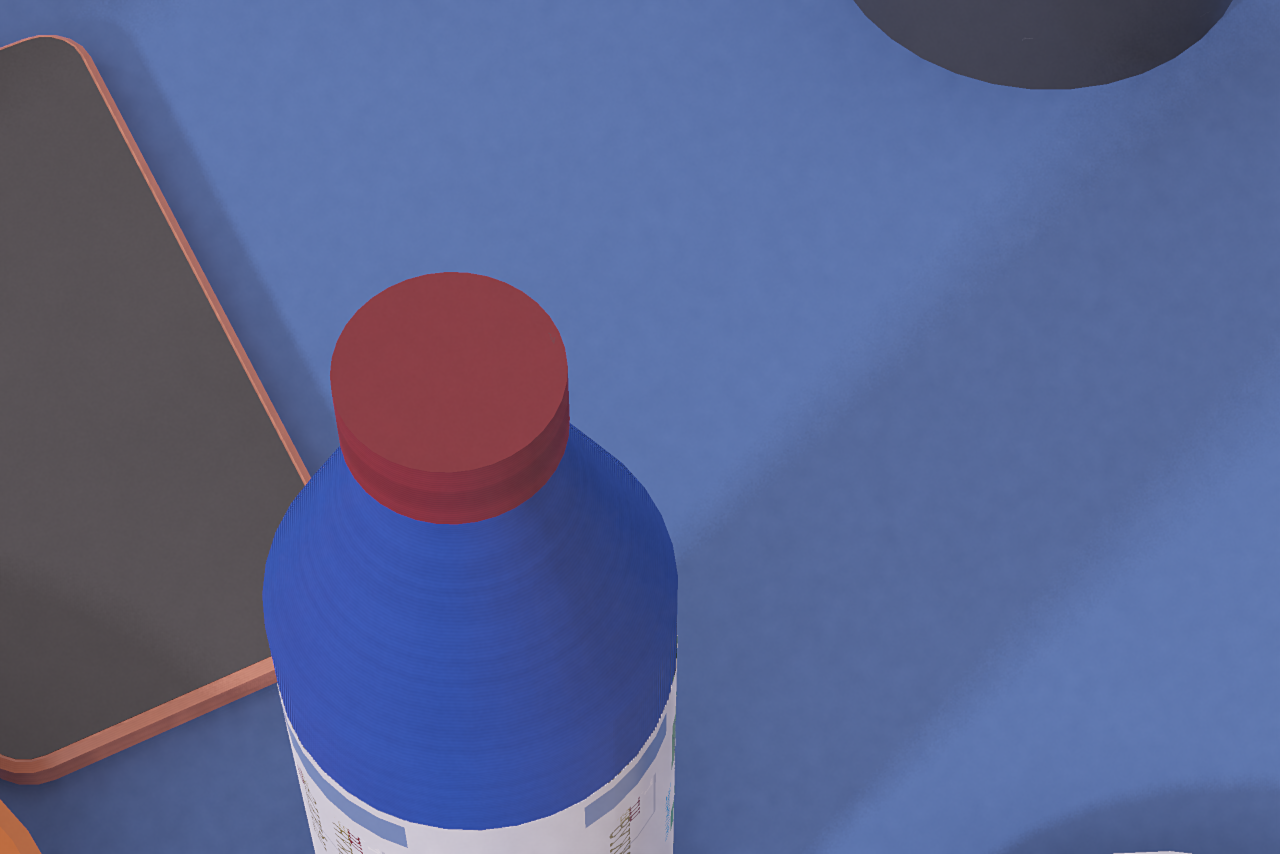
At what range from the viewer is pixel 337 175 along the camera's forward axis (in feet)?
2.080

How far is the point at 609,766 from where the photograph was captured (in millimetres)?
436

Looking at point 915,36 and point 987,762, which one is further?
point 915,36

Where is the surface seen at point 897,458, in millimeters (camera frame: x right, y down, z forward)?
(50, 6, 598)

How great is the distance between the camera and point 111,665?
56.6 centimetres

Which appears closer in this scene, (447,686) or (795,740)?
(447,686)

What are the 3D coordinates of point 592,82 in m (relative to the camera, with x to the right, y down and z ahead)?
(-0.010, -0.073, 0.646)

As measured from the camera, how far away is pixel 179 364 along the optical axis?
0.600 meters

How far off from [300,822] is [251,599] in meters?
0.044

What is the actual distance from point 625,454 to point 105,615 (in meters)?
0.105

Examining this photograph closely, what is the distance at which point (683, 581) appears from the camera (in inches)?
23.00

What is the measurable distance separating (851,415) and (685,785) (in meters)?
0.086

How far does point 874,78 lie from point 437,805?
0.263 m

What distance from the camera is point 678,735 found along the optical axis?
0.567 m

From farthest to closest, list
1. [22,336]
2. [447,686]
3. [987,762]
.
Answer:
[22,336], [987,762], [447,686]

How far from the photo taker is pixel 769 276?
62.1 cm

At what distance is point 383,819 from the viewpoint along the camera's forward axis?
1.443ft

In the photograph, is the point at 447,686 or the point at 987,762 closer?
the point at 447,686

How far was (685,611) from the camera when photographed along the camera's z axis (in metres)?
0.581

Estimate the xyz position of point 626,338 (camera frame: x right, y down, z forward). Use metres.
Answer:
(-0.003, -0.018, 0.613)

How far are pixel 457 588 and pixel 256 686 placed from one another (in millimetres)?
176

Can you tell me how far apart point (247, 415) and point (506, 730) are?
0.628 feet

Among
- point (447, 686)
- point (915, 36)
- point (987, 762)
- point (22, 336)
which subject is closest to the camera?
point (447, 686)
